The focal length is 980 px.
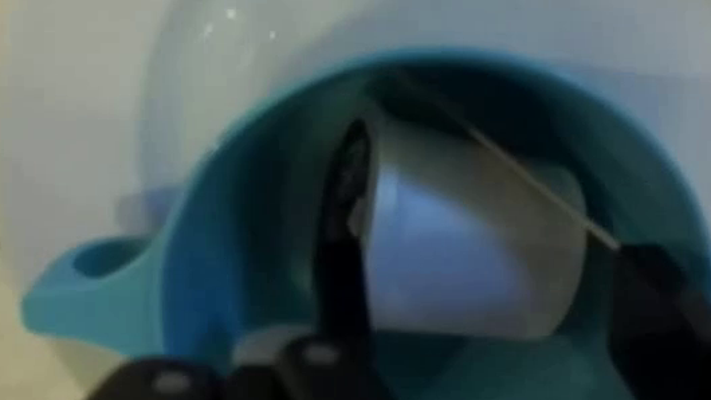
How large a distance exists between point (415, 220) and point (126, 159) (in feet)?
0.24

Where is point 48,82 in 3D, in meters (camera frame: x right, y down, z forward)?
(-0.066, -0.025, 0.210)

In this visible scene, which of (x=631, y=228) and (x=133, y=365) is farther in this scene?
(x=631, y=228)

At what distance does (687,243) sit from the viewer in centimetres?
16.6

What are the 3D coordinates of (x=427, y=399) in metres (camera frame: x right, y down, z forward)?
(0.015, 0.043, 0.215)

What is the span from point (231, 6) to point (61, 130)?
0.05 m

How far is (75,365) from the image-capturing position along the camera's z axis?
0.748ft

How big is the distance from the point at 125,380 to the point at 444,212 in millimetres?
82

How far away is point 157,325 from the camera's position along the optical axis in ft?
0.55

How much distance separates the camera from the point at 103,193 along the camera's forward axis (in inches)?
8.63

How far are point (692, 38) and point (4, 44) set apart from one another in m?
0.15

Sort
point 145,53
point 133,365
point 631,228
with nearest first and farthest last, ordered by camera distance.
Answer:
point 133,365, point 631,228, point 145,53

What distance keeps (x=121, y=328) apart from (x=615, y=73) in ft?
0.39

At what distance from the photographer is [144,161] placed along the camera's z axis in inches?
8.61

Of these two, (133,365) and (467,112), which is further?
(467,112)

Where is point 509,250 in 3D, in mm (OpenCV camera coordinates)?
(28, 9, 185)

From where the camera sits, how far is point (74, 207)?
21.9cm

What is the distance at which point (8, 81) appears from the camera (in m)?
0.21

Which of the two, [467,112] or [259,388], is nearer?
[259,388]

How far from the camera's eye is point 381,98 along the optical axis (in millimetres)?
198

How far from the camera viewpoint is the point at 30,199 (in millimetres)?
218

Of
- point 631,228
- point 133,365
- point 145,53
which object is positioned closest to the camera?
point 133,365

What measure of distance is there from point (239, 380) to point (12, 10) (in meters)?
0.11
